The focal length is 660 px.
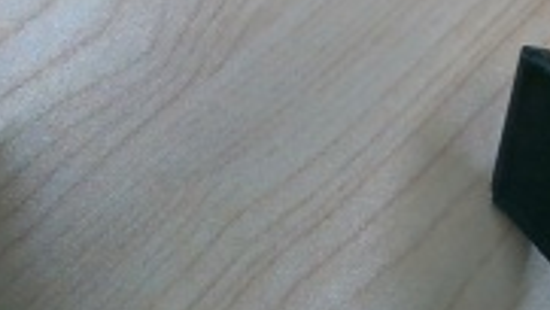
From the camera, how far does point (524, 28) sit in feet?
0.39

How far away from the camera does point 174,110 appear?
10.4 cm

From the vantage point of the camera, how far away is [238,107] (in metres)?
0.10

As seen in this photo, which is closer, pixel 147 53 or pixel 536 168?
pixel 536 168

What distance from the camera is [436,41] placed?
0.375ft

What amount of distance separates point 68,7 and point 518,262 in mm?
81

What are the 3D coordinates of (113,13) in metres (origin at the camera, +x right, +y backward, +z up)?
(-0.027, -0.108, 0.024)

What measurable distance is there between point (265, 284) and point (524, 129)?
0.133 ft

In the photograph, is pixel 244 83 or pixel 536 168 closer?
pixel 536 168

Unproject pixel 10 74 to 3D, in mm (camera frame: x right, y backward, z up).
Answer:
(-43, -102, 13)

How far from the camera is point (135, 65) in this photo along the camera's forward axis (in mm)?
106

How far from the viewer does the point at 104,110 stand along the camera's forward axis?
102 millimetres

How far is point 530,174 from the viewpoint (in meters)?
0.09

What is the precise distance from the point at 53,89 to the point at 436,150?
0.06 metres

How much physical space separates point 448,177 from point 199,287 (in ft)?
0.14

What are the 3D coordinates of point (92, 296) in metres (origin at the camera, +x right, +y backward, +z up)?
(-0.026, -0.093, -0.020)

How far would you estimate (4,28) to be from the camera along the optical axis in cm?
10.4

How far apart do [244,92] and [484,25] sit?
1.71 inches

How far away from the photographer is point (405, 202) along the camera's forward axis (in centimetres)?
10.4
